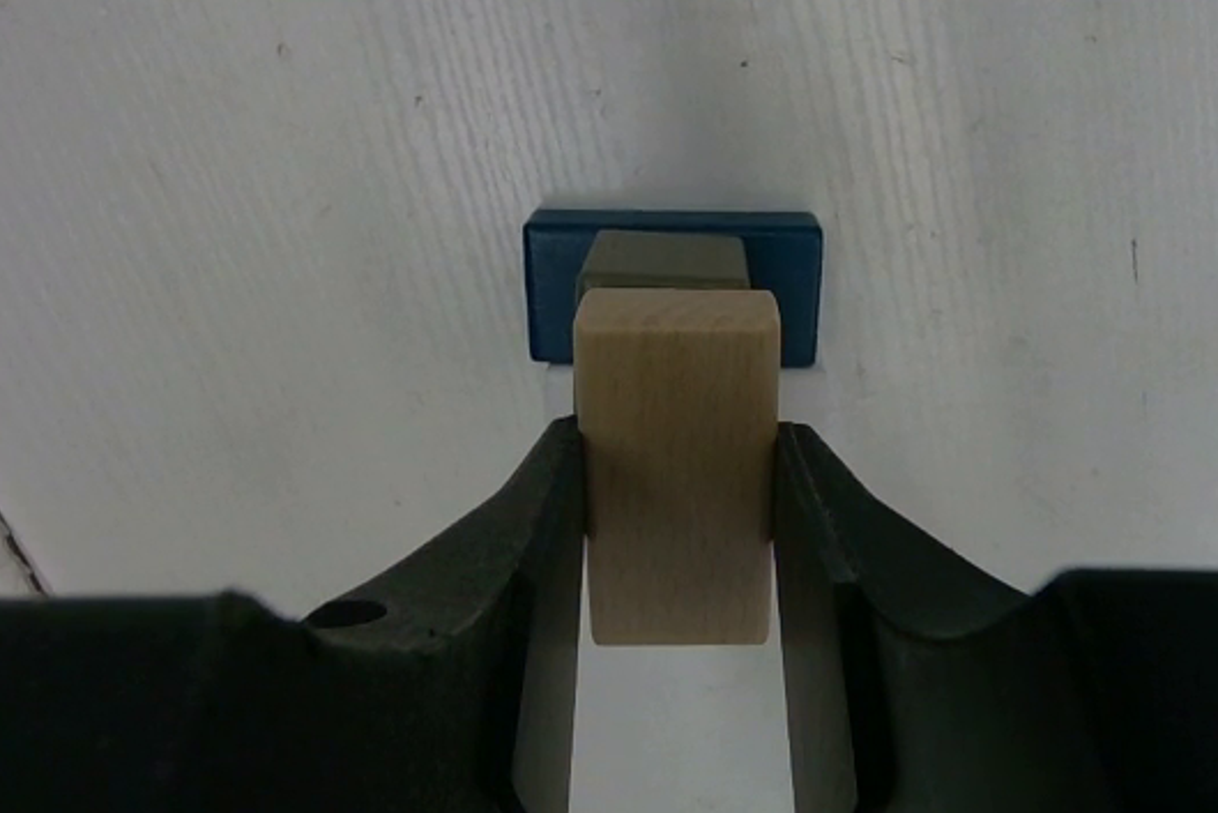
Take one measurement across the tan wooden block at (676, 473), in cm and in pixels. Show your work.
Actual span ≈ 5.8 cm
Edges: (676, 291), (676, 643)
Apparent span = 643 − 291 = 352 px
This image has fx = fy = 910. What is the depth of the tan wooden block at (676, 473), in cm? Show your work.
Distance from the camera = focal length × actual span / apparent span = 910 × 5.8 / 352 = 15.0 cm
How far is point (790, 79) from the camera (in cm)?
17.9
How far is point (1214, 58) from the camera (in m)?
0.18
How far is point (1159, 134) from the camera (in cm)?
18.1
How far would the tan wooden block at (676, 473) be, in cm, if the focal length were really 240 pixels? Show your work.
Distance from the camera = focal length × actual span / apparent span = 240 × 5.8 / 352 = 4.0 cm
